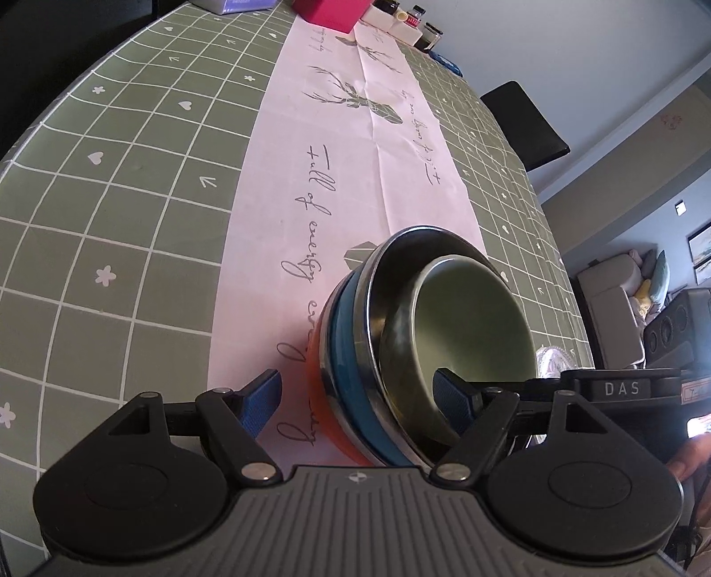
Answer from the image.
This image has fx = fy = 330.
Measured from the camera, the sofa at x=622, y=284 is 204.4 centimetres away.
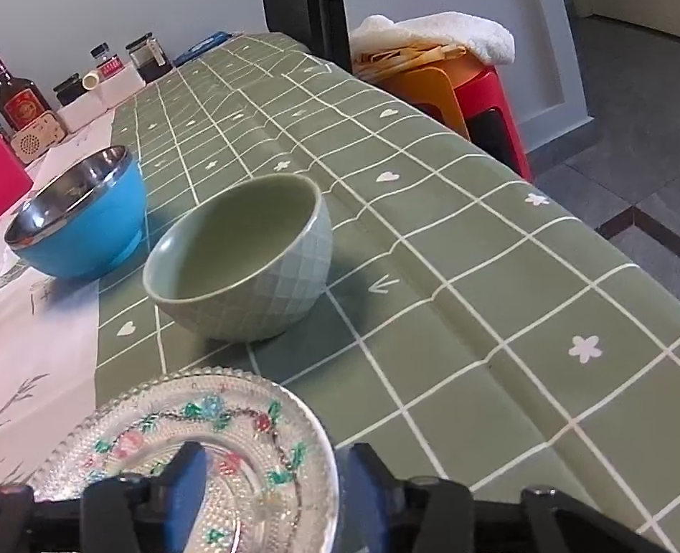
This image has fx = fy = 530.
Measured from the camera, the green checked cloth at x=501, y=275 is 24.7 centimetres away.
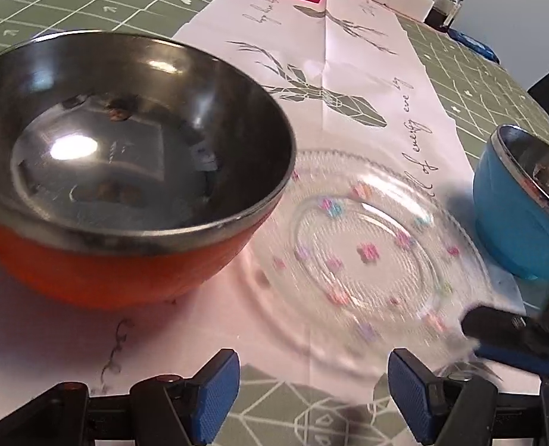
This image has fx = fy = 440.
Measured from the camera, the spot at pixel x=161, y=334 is 17.0 centimetres away.
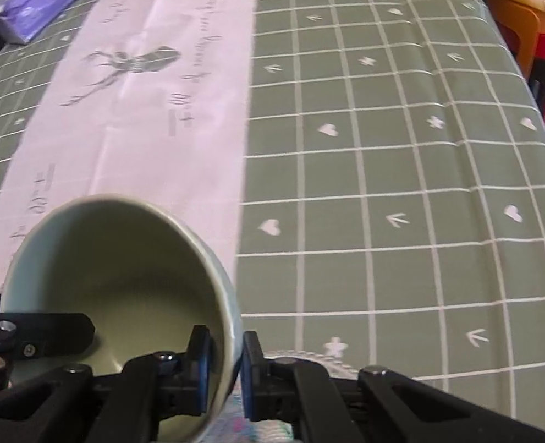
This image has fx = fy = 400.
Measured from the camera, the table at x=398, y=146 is 34.4 centimetres away.
